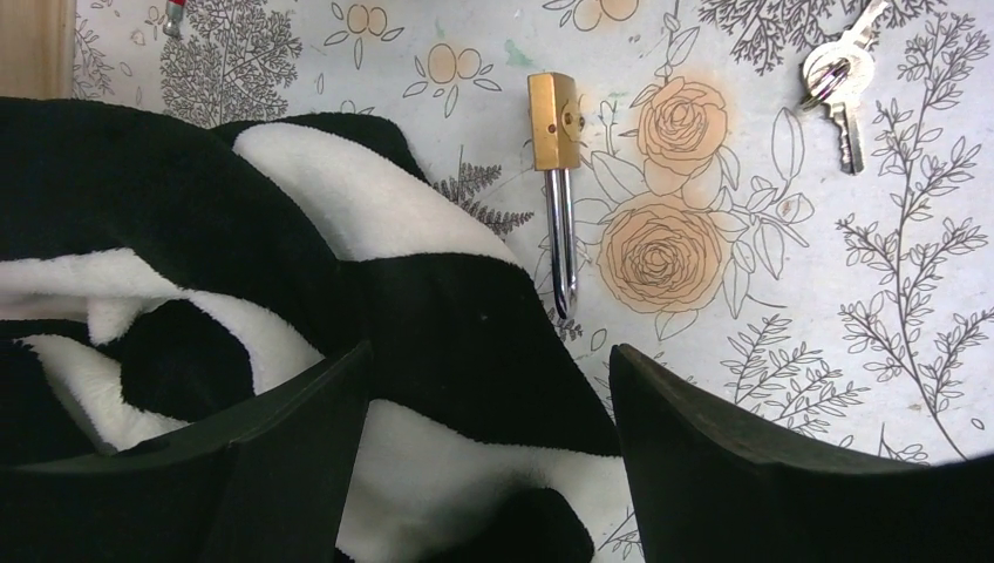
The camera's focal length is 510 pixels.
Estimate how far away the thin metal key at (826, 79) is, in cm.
13.5
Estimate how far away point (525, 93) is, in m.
0.166
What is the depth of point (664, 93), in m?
0.152
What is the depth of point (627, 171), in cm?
16.1
